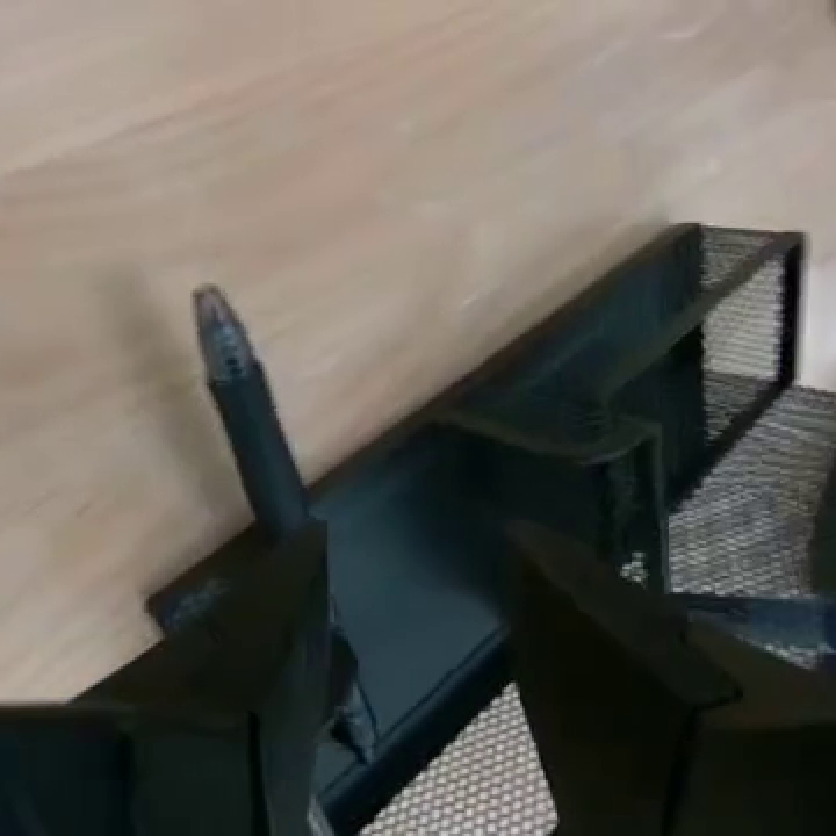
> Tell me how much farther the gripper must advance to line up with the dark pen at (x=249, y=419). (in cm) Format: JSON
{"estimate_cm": 3.4}
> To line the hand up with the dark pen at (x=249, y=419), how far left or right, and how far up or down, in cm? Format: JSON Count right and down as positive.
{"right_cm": -2.7, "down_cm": -0.8}
